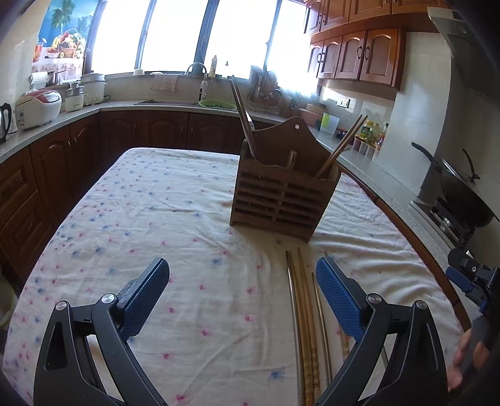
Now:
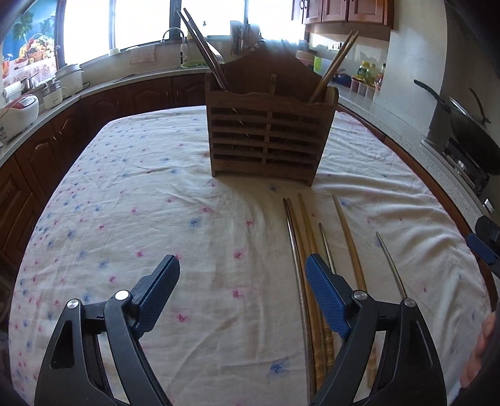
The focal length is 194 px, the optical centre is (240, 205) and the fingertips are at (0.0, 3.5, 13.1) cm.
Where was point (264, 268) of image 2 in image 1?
[269, 302]
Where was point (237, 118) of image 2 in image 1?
[260, 183]
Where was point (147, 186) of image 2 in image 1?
[174, 223]
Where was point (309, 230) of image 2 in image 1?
[303, 277]
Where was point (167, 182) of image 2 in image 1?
[192, 224]
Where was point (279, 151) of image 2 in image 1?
[287, 213]
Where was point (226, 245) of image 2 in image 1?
[241, 282]
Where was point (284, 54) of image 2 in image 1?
[302, 133]
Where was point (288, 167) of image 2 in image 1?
[292, 226]
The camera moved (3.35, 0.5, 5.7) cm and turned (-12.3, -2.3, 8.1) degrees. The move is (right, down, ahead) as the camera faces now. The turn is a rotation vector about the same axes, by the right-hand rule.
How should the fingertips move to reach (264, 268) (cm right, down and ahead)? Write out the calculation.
In image 1: (269, 302)
Lens distortion: too large to triangulate
Depth by eye ~ 16.6 cm
Right of the camera ~ 2.2 cm
Down from the camera ~ 5.7 cm
Offset = (right, down, depth) - fingertips = (2.2, 5.7, 16.6) - (0.0, 3.5, 13.1) = (2.2, 2.2, 3.5) cm
Between the fingers? no
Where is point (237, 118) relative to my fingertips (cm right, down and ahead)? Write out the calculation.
In image 1: (260, 183)
Lens distortion: small
With the camera's turn undone = (260, 183) rotated by (12.3, 2.3, -8.1) degrees = (263, 136)
Parallax in x = 263 - 237 = 26 px
Pixels from centre = 263 - 240 = 23 px
Depth = (focal length * move right - pixels from centre * move ahead) / parallax = (194 * 3.35 - 23 * 5.7) / 26 = (649.9 - 131.1) / 26 = 518.8 / 26 = 20.0 cm
Right of the camera ~ -0.4 cm
Down from the camera ~ -9.6 cm
Offset = (right, down, depth) - fingertips = (-0.4, -9.6, 20.0) - (0.0, 3.5, 13.1) = (-0.4, -13.1, 6.9) cm
Between the fingers? no
